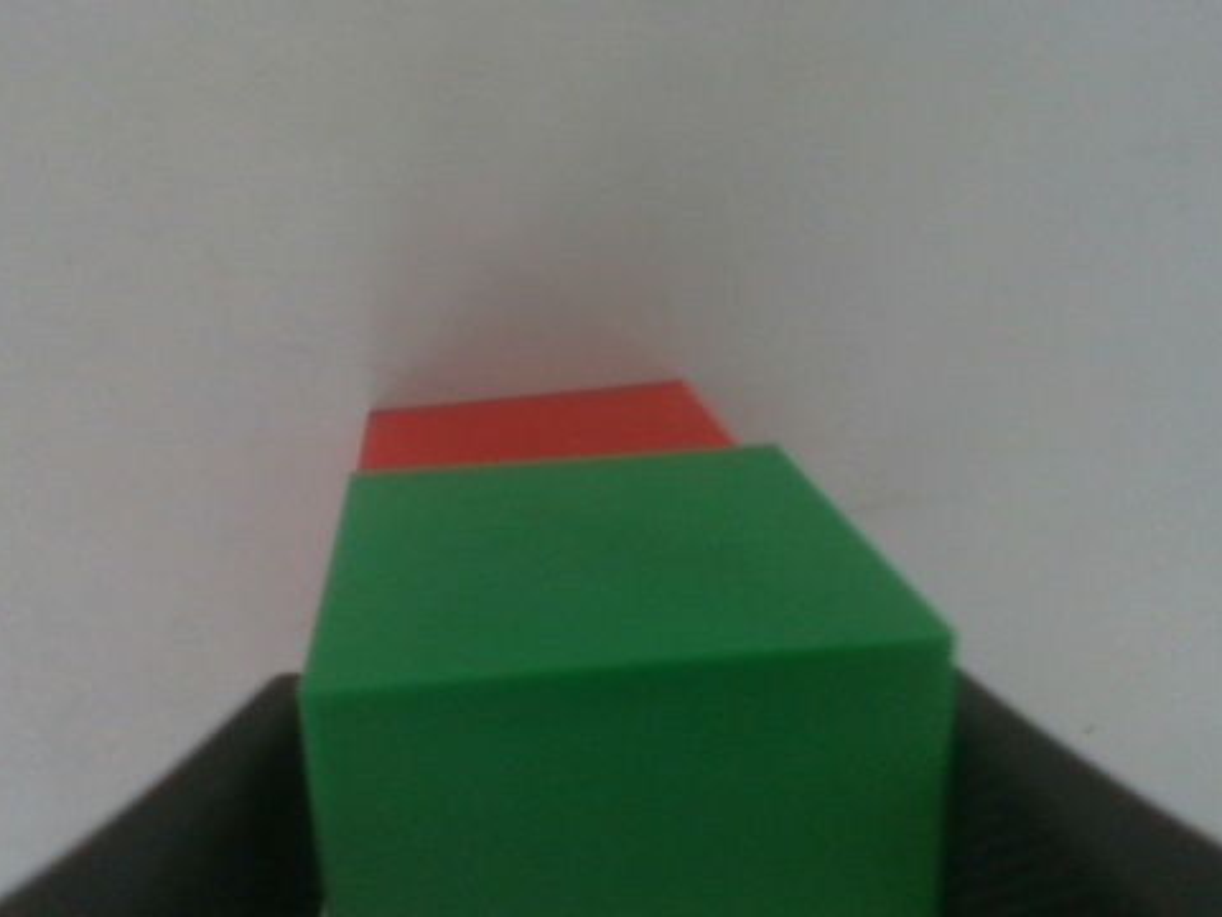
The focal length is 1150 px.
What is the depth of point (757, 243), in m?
0.176
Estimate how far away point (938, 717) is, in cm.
10.0
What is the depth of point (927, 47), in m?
0.170
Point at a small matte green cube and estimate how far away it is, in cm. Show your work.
Position in the image: (627, 689)
Endpoints: (304, 681), (950, 681)
Size in pixels = 950 - 304 = 646 px
Physical size ≈ 5.7 cm
Distance from the camera = focal length · physical size / size in pixels = 1150 · 5.7 / 646 = 10.1 cm
